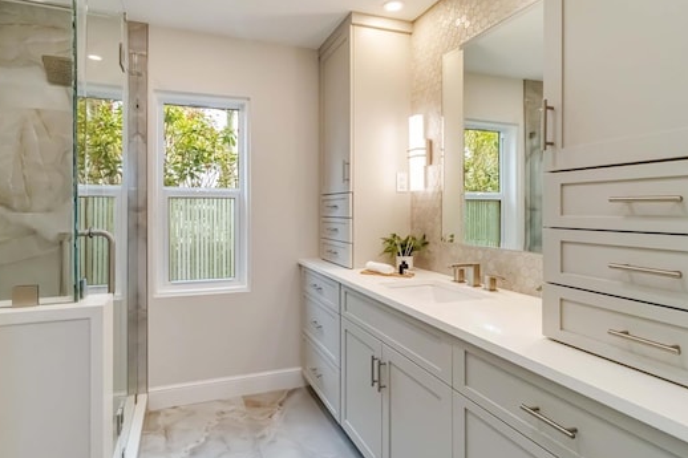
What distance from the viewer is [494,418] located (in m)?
1.14

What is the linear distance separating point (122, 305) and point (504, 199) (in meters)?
2.06

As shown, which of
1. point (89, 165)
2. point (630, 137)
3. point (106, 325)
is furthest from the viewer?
point (89, 165)

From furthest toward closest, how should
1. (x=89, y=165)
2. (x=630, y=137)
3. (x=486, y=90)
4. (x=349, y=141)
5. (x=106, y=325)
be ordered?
1. (x=349, y=141)
2. (x=486, y=90)
3. (x=89, y=165)
4. (x=106, y=325)
5. (x=630, y=137)

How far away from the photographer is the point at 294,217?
2764mm

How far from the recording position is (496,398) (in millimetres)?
1130

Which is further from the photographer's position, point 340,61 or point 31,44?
point 340,61

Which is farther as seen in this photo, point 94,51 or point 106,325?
point 94,51

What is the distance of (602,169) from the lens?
3.28 feet

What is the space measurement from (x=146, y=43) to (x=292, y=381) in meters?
2.56

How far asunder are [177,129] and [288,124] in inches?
31.3

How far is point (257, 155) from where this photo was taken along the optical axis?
2635mm

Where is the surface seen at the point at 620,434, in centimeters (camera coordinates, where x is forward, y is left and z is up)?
(83, -56, -42)

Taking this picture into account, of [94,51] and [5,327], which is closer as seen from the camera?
[5,327]

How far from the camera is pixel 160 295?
2453 millimetres

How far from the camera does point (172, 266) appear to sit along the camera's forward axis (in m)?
2.58

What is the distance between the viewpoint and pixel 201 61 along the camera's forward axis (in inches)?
97.6

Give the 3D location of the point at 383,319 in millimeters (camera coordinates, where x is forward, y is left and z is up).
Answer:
(1717, -170, -403)

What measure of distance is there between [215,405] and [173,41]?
2.47 metres

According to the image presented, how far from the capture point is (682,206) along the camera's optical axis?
0.85 m

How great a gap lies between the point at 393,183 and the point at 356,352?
1094 millimetres

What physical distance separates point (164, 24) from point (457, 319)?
2511 millimetres

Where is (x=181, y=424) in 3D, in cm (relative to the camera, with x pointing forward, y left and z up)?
(228, 100, -119)
